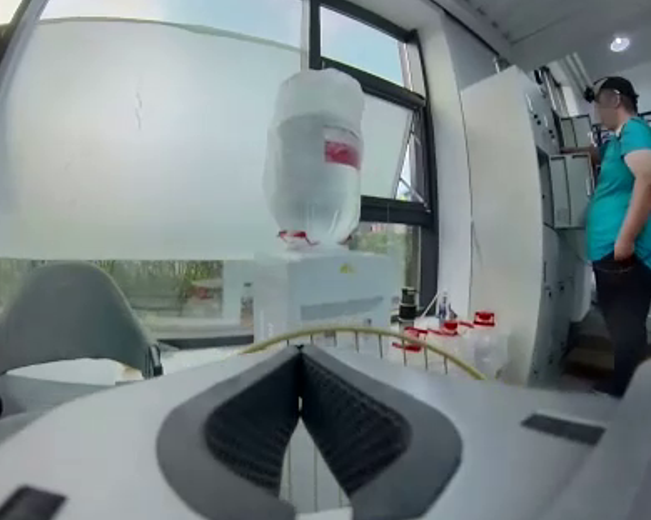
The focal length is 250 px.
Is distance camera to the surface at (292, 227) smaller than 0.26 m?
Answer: No.
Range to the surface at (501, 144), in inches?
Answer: About 45.6 in.
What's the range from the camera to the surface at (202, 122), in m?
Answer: About 0.970 m.
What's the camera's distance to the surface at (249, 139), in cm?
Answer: About 108.7 cm.
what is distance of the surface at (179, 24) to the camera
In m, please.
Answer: About 0.804 m.
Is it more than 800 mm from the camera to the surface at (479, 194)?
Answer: Yes.
